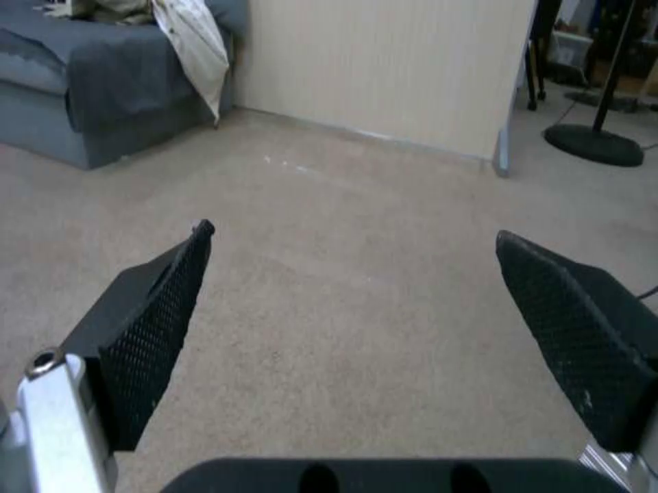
(1) Can the camera see the beige floor right now?
Solution: Yes
(2) At which pixel can you see a blue sofa, and how far away, in centimeters?
Solution: (82, 81), 85.9 centimeters
(3) Say the depth of the pale cloth at (195, 44). (in centimeters)
Solution: 114.0
